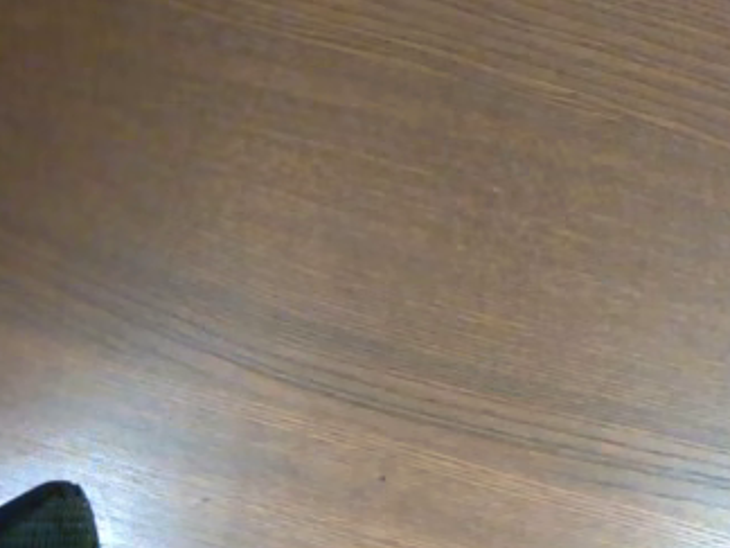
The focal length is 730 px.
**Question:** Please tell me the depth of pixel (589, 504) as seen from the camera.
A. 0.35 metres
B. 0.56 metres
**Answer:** A

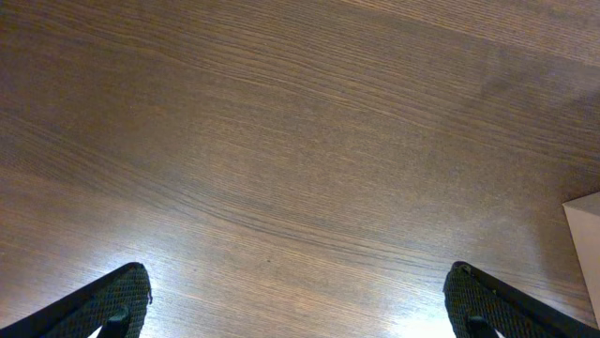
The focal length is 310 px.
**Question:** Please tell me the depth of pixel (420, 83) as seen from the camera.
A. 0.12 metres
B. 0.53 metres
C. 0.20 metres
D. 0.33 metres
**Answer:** D

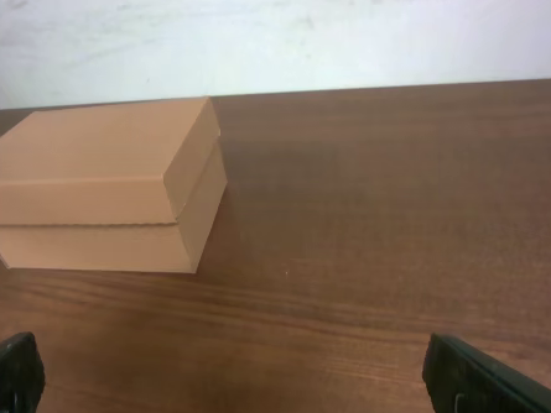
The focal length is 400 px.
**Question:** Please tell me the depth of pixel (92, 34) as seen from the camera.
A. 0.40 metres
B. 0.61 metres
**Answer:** B

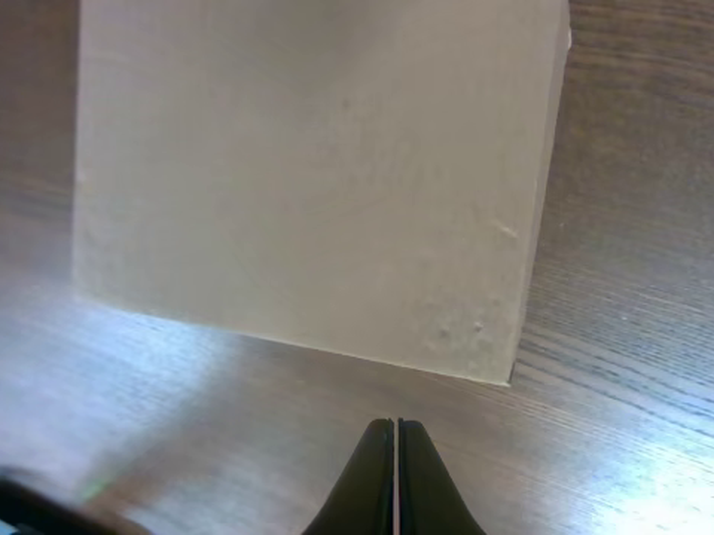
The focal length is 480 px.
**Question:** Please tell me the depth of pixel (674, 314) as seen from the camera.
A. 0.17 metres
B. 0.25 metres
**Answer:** B

